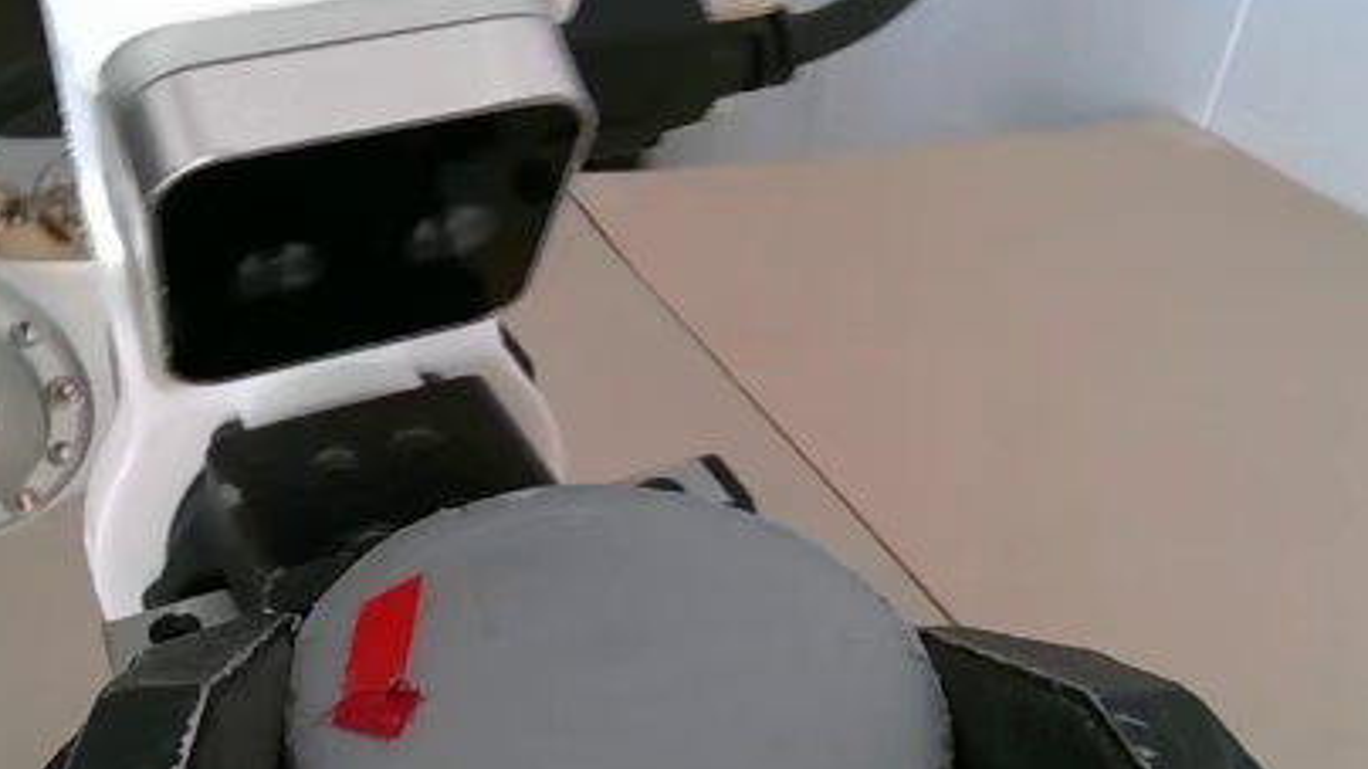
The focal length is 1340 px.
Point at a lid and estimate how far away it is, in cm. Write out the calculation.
Location: (624, 743)
Opposite edges: (296, 762), (946, 762)
Size in the image = 946 - 296 = 650 px
Physical size: about 4.3 cm
Distance = focal length * physical size / size in the image = 1340 * 4.3 / 650 = 8.9 cm
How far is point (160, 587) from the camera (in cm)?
16.4
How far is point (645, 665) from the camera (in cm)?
9.5
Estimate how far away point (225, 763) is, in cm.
8.0
